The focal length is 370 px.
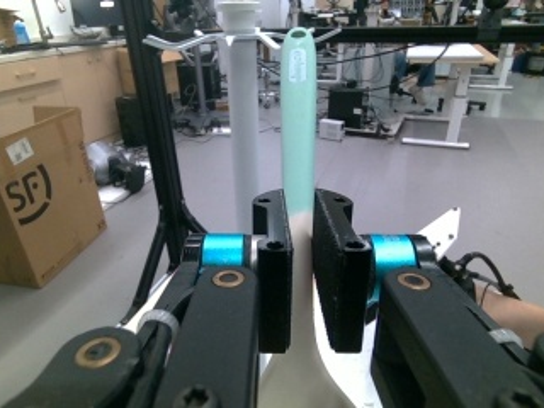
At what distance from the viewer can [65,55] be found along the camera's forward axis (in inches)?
105.06

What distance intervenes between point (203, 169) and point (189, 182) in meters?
0.229

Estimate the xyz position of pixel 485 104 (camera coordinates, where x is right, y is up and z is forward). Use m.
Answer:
(2.292, 1.070, 3.993)

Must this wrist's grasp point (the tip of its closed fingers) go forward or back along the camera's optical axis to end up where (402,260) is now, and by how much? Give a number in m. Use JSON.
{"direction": "back", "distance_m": 0.040}

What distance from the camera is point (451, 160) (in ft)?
9.012

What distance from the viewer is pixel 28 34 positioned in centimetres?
285.6

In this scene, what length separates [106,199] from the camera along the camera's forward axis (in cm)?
224.8

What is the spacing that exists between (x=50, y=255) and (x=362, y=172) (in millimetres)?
1955

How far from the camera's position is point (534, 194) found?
225.1cm

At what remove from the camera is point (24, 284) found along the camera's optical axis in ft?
5.217

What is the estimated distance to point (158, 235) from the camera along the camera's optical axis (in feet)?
4.850

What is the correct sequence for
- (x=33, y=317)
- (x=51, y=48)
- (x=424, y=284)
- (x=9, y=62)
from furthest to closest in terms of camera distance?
1. (x=51, y=48)
2. (x=9, y=62)
3. (x=33, y=317)
4. (x=424, y=284)

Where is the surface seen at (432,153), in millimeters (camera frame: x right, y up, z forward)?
(1239, 388, 2871)

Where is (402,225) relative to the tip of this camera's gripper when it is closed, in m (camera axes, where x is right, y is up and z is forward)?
(0.685, -0.105, 1.866)

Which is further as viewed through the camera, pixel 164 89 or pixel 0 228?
pixel 0 228

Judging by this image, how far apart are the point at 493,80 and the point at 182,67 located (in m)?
4.150

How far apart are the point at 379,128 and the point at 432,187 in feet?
3.532

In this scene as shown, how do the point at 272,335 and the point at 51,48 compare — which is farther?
the point at 51,48

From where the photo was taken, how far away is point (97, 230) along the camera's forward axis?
6.354 ft

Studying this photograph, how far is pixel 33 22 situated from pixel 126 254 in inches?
92.90

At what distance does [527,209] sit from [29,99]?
319.1cm

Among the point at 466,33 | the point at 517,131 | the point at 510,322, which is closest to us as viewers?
the point at 510,322

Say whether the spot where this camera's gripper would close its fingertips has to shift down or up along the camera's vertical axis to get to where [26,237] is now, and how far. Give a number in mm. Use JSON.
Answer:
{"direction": "down", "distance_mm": 129}

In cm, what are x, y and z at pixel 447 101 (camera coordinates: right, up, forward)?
(181.8, 106.5, 384.0)

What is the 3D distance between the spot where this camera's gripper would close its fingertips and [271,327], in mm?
40

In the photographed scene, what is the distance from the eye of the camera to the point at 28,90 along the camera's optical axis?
243.5 centimetres

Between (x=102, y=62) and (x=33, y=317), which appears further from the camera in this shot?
(x=102, y=62)
